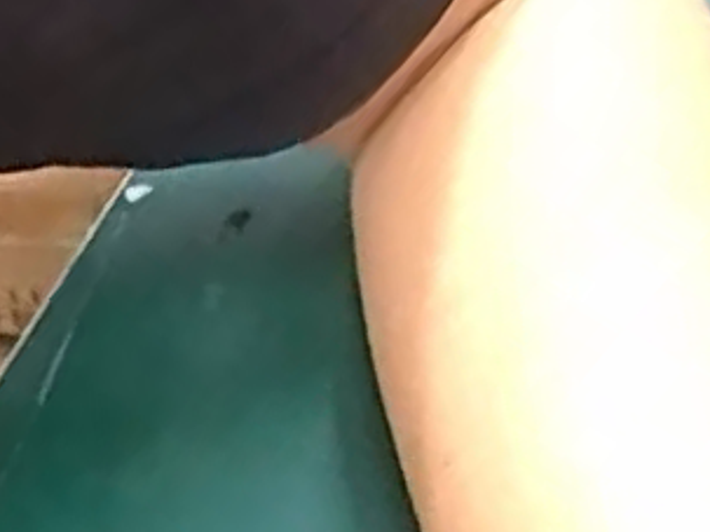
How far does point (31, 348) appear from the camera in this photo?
308mm

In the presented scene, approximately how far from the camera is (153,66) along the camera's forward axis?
0.24m

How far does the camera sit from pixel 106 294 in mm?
319

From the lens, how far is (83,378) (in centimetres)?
29.8

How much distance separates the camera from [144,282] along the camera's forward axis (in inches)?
12.63

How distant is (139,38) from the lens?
0.764ft

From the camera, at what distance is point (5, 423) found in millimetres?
293
